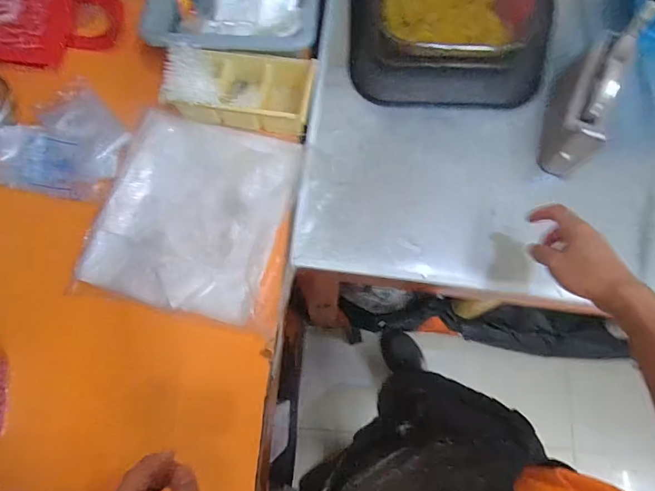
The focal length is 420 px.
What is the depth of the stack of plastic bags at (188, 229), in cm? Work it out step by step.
Opposite edges: (221, 126), (158, 307)
Actual span ≈ 29.9 cm
Span in the image = √((221 - 158)² + (307 - 126)²) = 192 px
Depth = focal length × actual span / span in the image = 420 × 29.9 / 192 = 65.4 cm
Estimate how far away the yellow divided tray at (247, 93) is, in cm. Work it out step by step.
Opposite edges: (163, 73), (311, 99)
Actual span ≈ 24.3 cm
Span in the image = √((311 - 163)² + (99 - 73)²) = 150 px
Depth = focal length × actual span / span in the image = 420 × 24.3 / 150 = 68.0 cm
